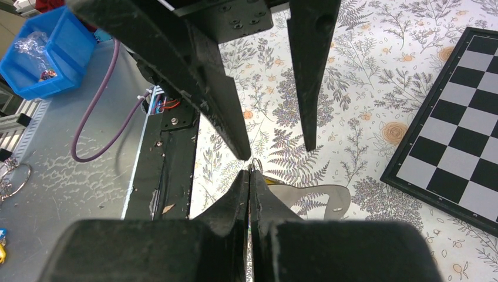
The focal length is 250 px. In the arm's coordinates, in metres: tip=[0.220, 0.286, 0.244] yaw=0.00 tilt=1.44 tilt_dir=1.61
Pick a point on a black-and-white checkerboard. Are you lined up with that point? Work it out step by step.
Black-and-white checkerboard: pixel (441, 168)
Where the gripper would land if lowered vertically: (298, 246)
Offset right in the image ≈ 0.194 m
Offset up in the image ≈ 0.080 m
Image right, in the arm's axes = (cos(yaw), sin(yaw)) = (cos(0.00), sin(0.00)) = (1.000, 0.000)
Image up, in the arm's axes = (-sin(yaw), cos(yaw)) = (0.000, 1.000)
Move = offset right × image right + offset up × image up = 0.194 × (1.000, 0.000) + 0.080 × (0.000, 1.000) = (0.194, 0.080) m
Target = tip + move = (0.220, 0.286) + (0.194, 0.080) = (0.414, 0.366) m
Length of the move = √(0.194² + 0.080²) = 0.210 m
Lined up (within 0.02 m)? 0.210 ≥ 0.02, so no
